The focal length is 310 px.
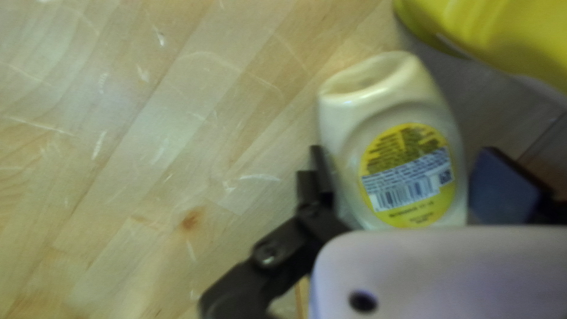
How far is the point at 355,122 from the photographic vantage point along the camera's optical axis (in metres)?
0.13

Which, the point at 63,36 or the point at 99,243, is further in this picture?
the point at 99,243

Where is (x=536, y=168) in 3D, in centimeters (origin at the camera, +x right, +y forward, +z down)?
(15.3, 18.5, 0.8)

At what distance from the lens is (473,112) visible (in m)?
0.17

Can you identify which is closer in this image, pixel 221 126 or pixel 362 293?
pixel 362 293

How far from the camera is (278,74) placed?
0.15 metres

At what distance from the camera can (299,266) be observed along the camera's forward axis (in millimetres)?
105

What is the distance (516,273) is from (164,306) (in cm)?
25.2

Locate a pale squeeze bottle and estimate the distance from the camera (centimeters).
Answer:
[339,133], 13.2 centimeters

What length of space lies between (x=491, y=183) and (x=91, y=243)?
9.19 inches

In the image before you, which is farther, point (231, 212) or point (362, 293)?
point (231, 212)

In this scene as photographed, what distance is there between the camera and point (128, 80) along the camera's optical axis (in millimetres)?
147

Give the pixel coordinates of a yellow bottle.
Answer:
(502, 35)

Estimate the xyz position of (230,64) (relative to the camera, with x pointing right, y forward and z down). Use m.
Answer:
(-0.023, 0.146, -0.042)

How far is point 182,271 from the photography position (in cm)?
22.8

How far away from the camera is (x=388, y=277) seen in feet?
0.22

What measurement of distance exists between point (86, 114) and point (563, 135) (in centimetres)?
25.6

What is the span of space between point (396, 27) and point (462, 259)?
109 millimetres

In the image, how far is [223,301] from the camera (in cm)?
8.6
